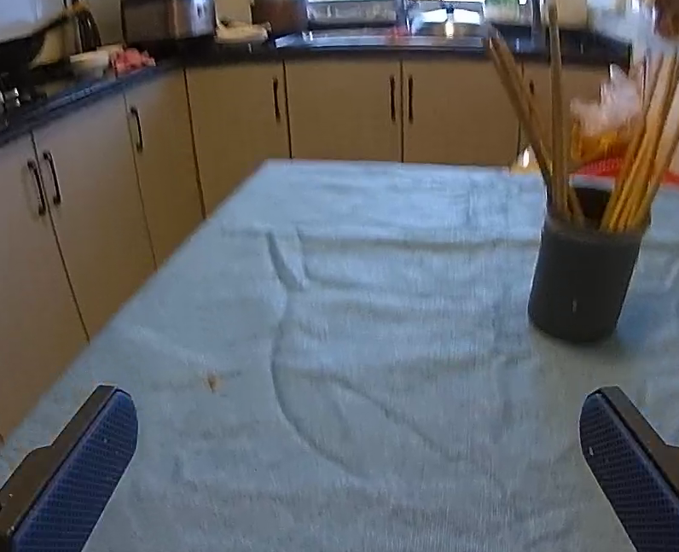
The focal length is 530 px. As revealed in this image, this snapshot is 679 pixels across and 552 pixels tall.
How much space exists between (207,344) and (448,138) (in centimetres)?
135.1

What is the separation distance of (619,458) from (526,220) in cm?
49.7

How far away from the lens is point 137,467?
282 millimetres

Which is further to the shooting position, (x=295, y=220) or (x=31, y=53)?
(x=31, y=53)

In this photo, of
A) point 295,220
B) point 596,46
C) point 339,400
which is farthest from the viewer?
point 596,46

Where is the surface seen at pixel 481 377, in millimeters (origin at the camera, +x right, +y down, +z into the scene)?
(96, 70, 346)

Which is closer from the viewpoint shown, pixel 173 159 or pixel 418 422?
pixel 418 422

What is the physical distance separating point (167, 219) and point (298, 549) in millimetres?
1531

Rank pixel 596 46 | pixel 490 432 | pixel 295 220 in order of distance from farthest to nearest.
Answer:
1. pixel 596 46
2. pixel 295 220
3. pixel 490 432

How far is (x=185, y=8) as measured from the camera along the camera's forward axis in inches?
60.17

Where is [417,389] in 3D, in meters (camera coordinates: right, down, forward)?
(0.051, 0.075, 0.340)

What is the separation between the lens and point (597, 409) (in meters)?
0.100

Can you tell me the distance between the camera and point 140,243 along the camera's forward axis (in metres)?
1.492

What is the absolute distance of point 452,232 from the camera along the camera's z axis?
1.742ft

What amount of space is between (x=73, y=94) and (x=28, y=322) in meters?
0.562

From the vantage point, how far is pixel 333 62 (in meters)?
1.522

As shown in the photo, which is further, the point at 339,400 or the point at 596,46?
the point at 596,46

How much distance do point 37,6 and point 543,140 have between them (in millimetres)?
1891

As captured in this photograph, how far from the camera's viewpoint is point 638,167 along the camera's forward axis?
1.133 ft

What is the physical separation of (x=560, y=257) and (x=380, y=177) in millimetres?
362

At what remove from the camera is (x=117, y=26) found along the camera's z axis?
1.948 m

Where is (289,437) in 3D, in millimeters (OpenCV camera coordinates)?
(-31, 98, 308)

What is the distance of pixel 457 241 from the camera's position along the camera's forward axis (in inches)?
20.25
